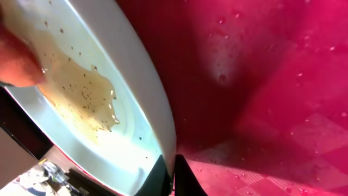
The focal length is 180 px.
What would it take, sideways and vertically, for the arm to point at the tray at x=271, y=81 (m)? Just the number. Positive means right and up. [+0.028, +0.055]
